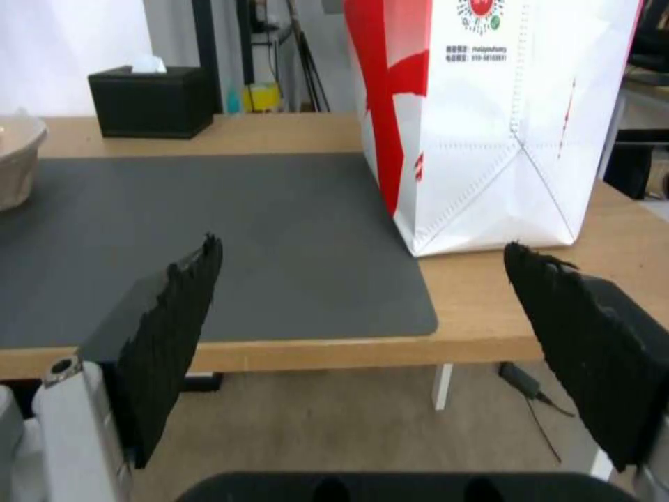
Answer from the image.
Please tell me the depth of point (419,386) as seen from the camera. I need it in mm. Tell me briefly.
About 1324 mm from the camera.
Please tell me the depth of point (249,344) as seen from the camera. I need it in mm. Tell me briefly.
About 305 mm from the camera.
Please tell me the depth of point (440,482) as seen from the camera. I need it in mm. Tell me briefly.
About 48 mm from the camera.
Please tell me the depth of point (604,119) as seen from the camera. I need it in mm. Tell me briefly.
About 348 mm from the camera.
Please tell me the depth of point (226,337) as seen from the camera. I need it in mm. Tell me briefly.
About 310 mm from the camera.
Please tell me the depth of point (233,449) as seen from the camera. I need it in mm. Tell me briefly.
About 1124 mm from the camera.
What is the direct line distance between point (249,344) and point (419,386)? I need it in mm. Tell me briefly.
1146 mm
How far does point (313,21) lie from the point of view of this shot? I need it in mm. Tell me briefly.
2988 mm, roughly.
